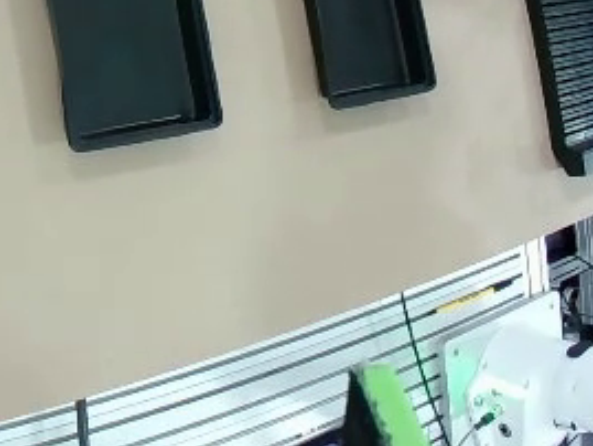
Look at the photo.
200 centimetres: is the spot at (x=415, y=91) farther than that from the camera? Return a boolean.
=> false
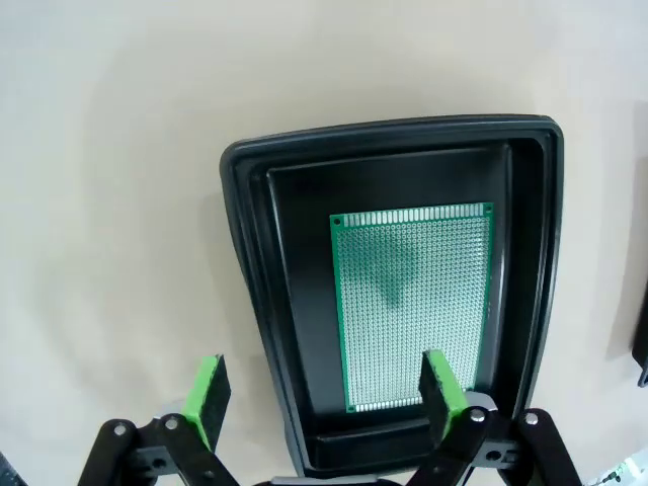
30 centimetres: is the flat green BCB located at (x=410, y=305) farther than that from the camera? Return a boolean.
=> false
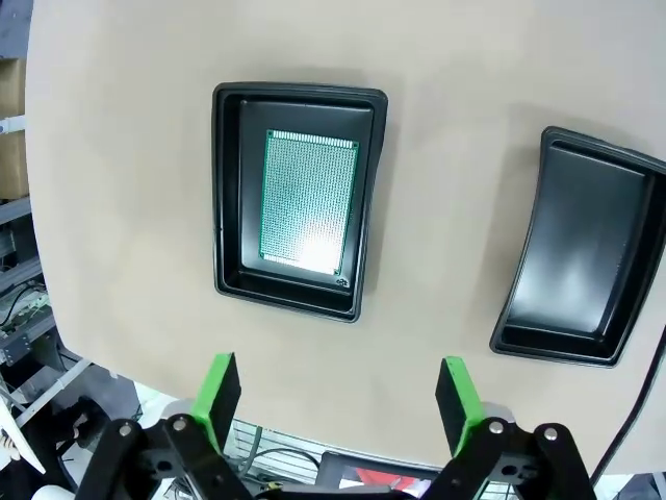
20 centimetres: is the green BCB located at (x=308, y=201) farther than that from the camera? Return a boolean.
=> true
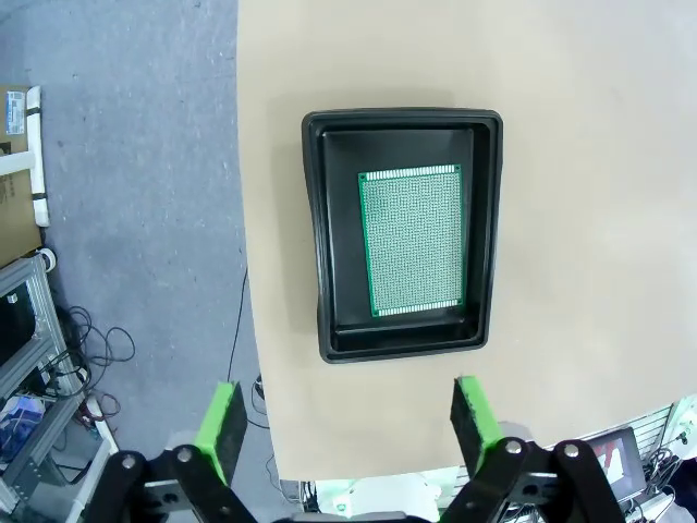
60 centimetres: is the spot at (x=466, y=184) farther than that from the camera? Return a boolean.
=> false
